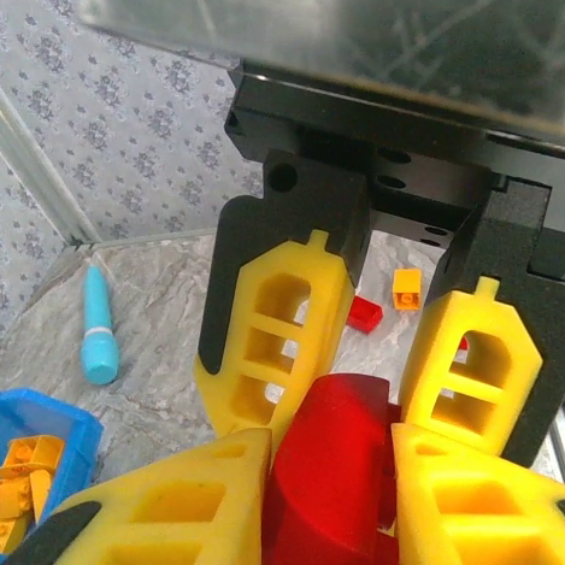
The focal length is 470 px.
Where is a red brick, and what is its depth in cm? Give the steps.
Position in the image: (331, 505)
Endpoints: (273, 468), (393, 469)
Apparent size = sqrt((393 - 273)**2 + (469 - 468)**2) = 120 px
True size ~ 1.9 cm
Depth = focal length * true size / apparent size = 470 * 1.9 / 120 = 7.4 cm
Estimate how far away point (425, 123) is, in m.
0.086
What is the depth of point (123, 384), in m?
0.583
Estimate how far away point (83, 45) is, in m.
0.657
